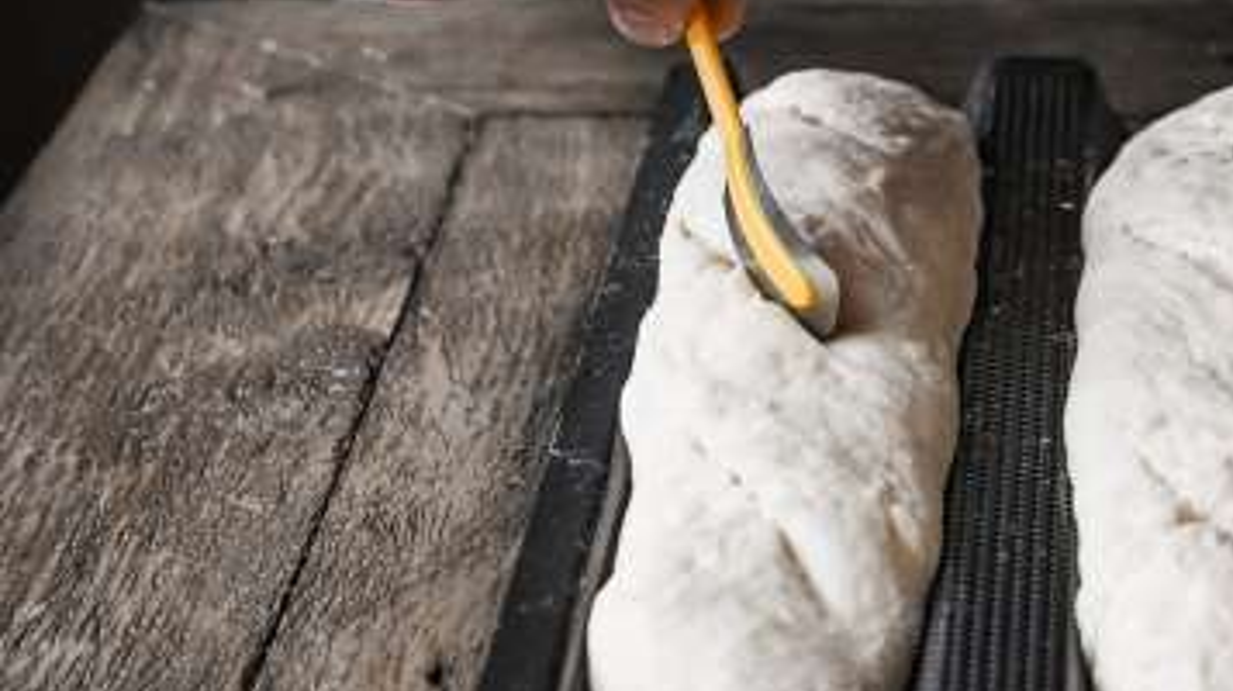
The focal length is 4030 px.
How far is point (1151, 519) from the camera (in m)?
0.70
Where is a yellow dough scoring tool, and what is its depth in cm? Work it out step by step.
Location: (761, 205)
Opposite edges: (689, 19), (823, 340)
Apparent size = sqrt((823 - 689)**2 + (340 - 19)**2) = 348 px
Real size ~ 6.6 cm
Distance from the camera = focal length * real size / apparent size = 4030 * 6.6 / 348 = 76.4 cm
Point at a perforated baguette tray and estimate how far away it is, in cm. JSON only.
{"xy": [996, 492], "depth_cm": 72.6}
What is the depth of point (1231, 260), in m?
0.77
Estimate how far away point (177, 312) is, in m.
0.82
